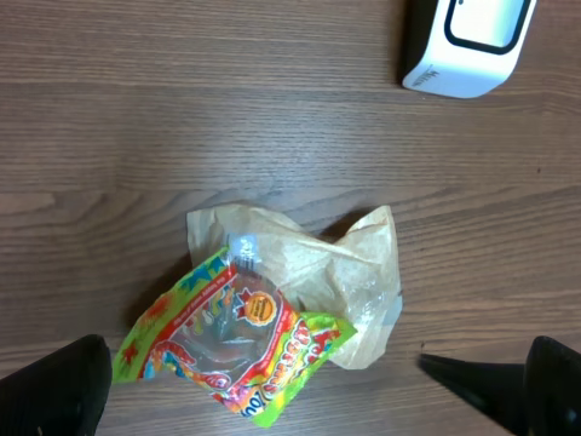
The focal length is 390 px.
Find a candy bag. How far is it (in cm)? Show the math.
Pixel: (219, 333)
Edges: (154, 304), (297, 392)
Size in the image = sqrt((297 - 154)**2 + (392 - 304)**2) = 168 px
Physical size ~ 13.8 cm
Depth = focal length * physical size / size in the image = 390 * 13.8 / 168 = 32.0 cm
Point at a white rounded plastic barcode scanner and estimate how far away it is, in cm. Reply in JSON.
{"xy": [464, 44], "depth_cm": 33.0}
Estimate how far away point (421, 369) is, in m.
0.41
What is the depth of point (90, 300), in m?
0.33
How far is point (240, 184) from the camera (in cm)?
35.5
